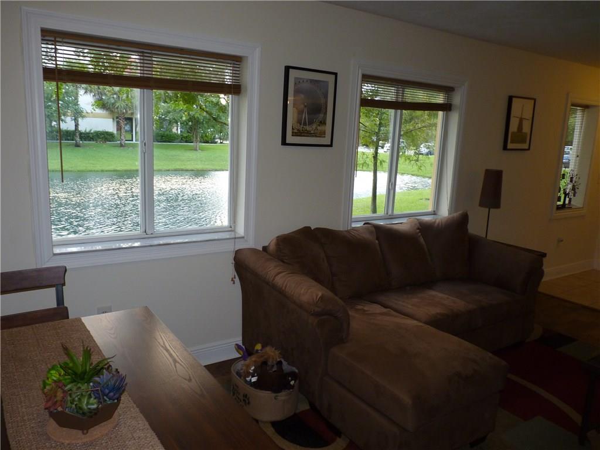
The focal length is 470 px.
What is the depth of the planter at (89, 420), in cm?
133.3
